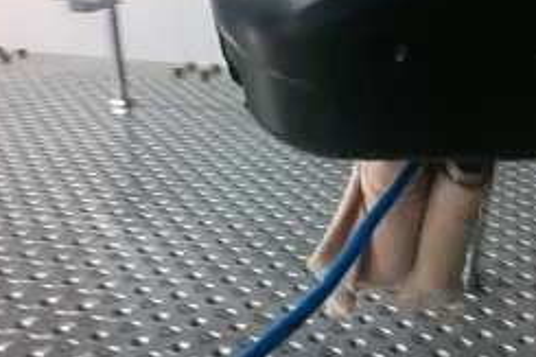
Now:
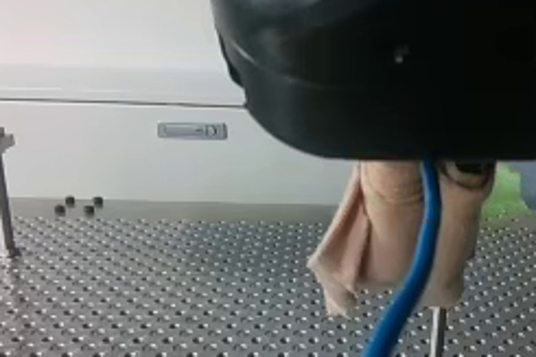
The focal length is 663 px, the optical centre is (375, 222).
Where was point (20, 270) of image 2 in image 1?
[133, 124]
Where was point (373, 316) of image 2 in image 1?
hidden
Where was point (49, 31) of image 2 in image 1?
out of view
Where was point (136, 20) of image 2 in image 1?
out of view
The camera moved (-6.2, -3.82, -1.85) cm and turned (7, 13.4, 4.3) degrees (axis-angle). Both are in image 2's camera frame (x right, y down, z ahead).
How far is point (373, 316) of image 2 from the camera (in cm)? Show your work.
Same point in image 1: hidden, so can't triangulate
Depth ≈ 50.8 cm
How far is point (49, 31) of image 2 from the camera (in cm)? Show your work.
Same point in image 1: out of view, so can't triangulate
Depth ≈ 132.3 cm
